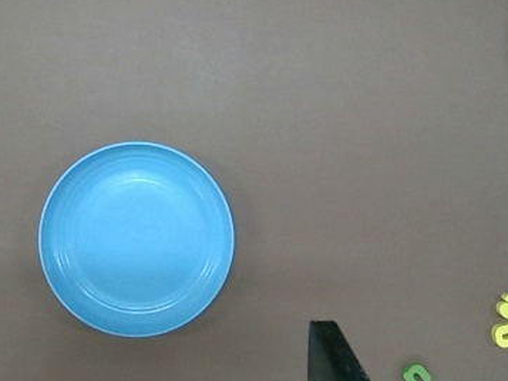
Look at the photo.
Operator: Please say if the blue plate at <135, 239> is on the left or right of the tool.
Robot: Left.
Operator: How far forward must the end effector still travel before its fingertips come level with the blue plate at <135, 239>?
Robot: ~40.4 cm.
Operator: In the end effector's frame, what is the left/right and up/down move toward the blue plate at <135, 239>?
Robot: 3.9 cm to the left and 9.4 cm down.
